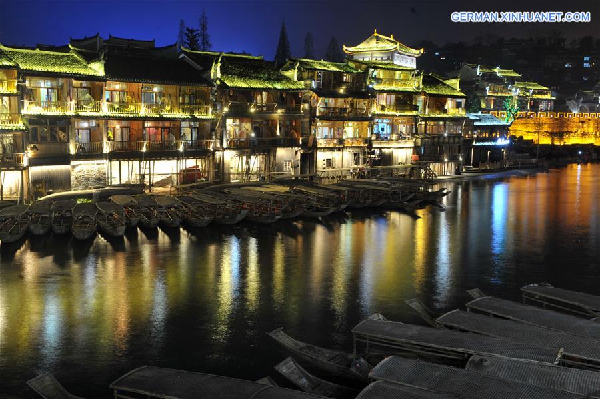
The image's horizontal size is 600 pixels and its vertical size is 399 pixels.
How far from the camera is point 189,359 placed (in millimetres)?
20719

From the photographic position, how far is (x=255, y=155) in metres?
65.0

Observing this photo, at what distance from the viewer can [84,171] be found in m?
52.1

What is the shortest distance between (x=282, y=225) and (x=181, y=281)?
1715cm

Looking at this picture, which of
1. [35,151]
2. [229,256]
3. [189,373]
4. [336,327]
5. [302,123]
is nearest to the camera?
[189,373]

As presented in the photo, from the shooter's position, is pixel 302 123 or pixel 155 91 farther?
pixel 302 123

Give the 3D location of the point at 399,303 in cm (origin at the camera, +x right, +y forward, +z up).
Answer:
(487, 2714, -506)

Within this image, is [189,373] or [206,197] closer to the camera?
[189,373]

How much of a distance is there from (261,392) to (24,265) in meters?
23.3

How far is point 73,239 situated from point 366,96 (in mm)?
46639

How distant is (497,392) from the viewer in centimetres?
1412

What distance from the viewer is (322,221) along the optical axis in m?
49.0

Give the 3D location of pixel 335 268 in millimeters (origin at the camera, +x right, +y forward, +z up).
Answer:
(2155, 33562, -4168)

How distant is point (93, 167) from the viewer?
5259 centimetres

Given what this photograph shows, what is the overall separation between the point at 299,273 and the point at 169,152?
2960 cm

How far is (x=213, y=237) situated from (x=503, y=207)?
32345 millimetres

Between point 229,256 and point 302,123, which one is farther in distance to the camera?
point 302,123

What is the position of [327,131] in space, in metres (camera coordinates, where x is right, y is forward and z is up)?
(3.64, 73.12, 8.91)

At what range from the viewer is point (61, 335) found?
888 inches

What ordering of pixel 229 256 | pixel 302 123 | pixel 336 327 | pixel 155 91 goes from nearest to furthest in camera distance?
pixel 336 327 < pixel 229 256 < pixel 155 91 < pixel 302 123

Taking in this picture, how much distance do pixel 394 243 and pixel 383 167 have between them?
30063 mm

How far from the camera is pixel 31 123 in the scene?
160ft

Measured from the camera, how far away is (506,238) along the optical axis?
142 feet
